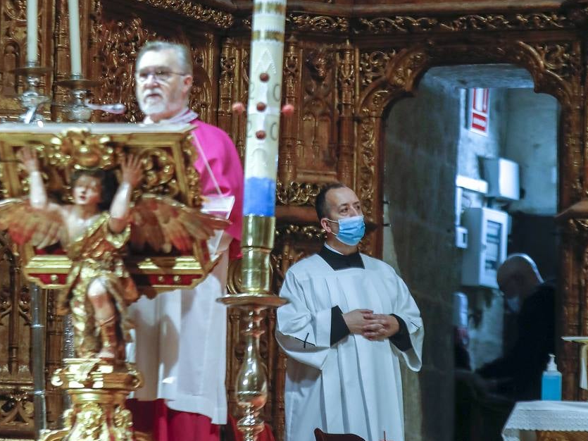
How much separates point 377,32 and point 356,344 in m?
3.07

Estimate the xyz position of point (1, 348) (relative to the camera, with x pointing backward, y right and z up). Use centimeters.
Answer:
(-1594, -131, -57)

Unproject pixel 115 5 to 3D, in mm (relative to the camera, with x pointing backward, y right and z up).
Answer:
(-17600, -883, 1058)

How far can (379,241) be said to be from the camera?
1946 centimetres

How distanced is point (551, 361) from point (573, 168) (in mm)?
1638

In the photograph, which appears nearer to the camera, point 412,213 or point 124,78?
point 124,78

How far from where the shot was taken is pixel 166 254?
872 cm

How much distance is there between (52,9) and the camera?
53.9ft

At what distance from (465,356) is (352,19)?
3481 millimetres

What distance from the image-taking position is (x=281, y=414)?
61.4 feet

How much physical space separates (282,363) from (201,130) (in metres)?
8.08

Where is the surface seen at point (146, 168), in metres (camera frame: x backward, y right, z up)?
(-8.53, -0.35, 0.12)

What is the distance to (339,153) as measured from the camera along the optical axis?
19.4 m

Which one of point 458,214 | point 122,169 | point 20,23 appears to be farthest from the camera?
point 458,214

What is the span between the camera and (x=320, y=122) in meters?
19.4

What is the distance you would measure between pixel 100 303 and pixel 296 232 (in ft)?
34.6

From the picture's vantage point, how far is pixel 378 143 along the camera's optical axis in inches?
771

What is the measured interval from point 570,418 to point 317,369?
5.24ft

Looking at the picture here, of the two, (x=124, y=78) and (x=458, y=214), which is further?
(x=458, y=214)

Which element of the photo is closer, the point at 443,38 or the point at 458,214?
the point at 443,38

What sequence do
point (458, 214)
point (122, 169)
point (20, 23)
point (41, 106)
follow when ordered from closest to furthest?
point (122, 169) < point (41, 106) < point (20, 23) < point (458, 214)

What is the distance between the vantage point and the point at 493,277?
23.5m

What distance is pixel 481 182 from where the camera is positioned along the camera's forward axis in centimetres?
2439
